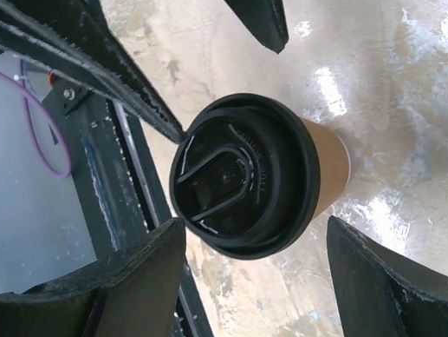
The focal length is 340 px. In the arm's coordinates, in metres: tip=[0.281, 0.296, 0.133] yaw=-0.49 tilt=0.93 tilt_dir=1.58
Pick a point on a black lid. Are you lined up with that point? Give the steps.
Black lid: at (236, 174)
Spot straight below the gripper: (269, 219)
Error right in the image ≈ -0.021 m
Error up in the image ≈ 0.020 m
Image right, in the arm's axes = (cos(yaw), sin(yaw)) = (cos(-0.49), sin(-0.49)) = (0.882, -0.471)
Image up, in the arm's axes = (-sin(yaw), cos(yaw)) = (0.471, 0.882)
Move = error right × image right + error up × image up = -0.021 × (0.882, -0.471) + 0.020 × (0.471, 0.882) = (-0.009, 0.028) m
New position = tip + move = (0.281, 0.296) + (-0.009, 0.028) = (0.272, 0.324) m
Distance to move = √((-0.009)² + 0.028²) = 0.029 m
Lined up (within 0.02 m)? 0.029 ≥ 0.02, so no
